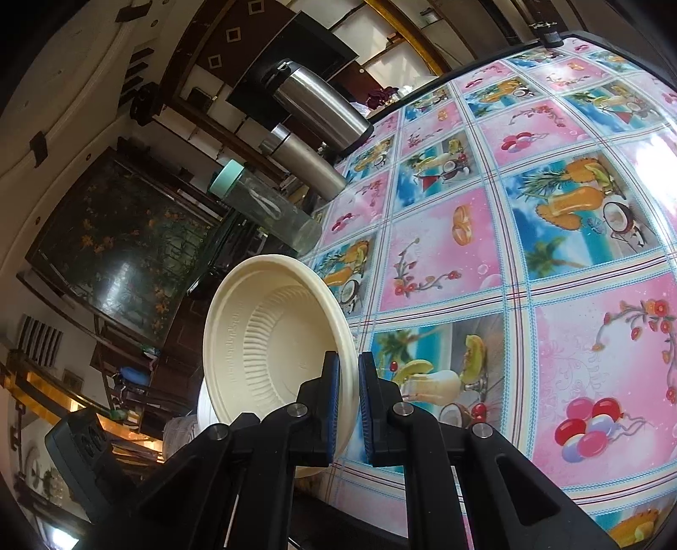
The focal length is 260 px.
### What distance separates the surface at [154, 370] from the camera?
Roughly 204.4 centimeters from the viewpoint.

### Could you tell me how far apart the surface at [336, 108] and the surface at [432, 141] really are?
Looks like 30.7 centimeters.

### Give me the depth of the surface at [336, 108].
The camera is 51.5 centimeters from the surface at [336, 108].

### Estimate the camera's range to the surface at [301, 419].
7.5 centimeters from the camera.

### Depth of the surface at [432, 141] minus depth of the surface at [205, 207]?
My estimate is -275.9 centimeters.

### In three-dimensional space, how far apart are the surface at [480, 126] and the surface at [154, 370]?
296.9 centimeters or so.

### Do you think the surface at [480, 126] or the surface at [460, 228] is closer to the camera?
Should be the surface at [460, 228].

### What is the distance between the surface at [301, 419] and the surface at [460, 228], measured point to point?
Roughly 22.4 centimeters in a straight line.

